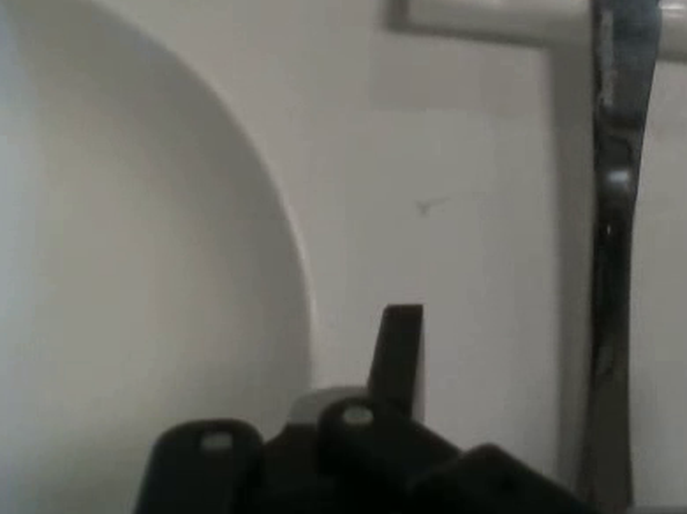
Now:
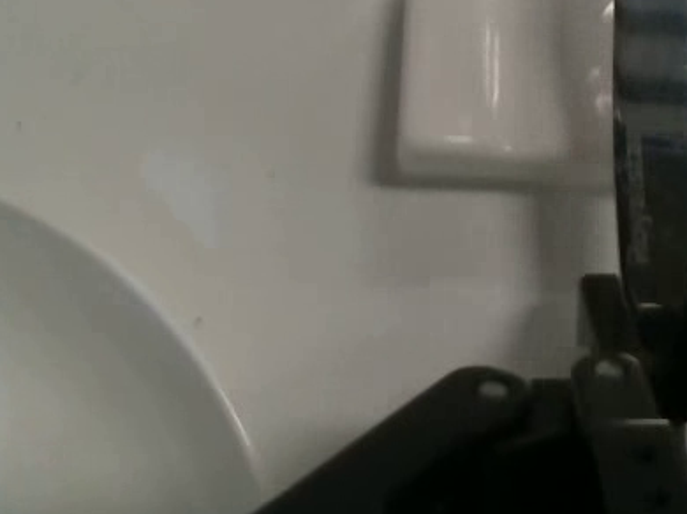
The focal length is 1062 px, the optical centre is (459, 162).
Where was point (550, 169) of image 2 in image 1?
[531, 26]
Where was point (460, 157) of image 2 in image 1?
[462, 11]
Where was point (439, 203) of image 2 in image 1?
[441, 51]
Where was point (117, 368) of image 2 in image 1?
[190, 157]
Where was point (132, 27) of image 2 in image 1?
out of view
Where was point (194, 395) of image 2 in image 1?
[253, 177]
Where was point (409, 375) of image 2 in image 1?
[412, 182]
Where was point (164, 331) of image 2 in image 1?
[231, 127]
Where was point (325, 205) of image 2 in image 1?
[350, 46]
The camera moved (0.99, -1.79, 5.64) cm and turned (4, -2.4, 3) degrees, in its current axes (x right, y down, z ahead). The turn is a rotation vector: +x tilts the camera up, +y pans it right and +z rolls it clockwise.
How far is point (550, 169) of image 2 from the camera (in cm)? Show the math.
Match in image 1: (531, 26)
Lens distortion: small
Corrected for the turn = (531, 26) rotated by (-4, 2.4, -3) degrees = (570, 96)
Disparity in y = 96 − 169 = -73 px
Pixels from centre = 96 − 162 = -66 px
Depth = (focal length × move down − pixels from centre × move ahead) ÷ disparity = (1062 × (-1.79) − (-66) × 5.64) ÷ (-73) = (-1900.98 − (-372.24)) ÷ (-73) = -1528.74 ÷ (-73) = 20.9 cm
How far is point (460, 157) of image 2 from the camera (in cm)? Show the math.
Match in image 1: (462, 11)
Lens distortion: small
Corrected for the turn = (462, 11) rotated by (-4, 2.4, -3) degrees = (500, 85)
Disparity in y = 85 − 157 = -72 px
Pixels from centre = 85 − 162 = -77 px
Depth = (focal length × move down − pixels from centre × move ahead) ÷ disparity = (1062 × (-1.79) − (-77) × 5.64) ÷ (-72) = (-1900.98 − (-434.28)) ÷ (-72) = -1466.7 ÷ (-72) = 20.4 cm
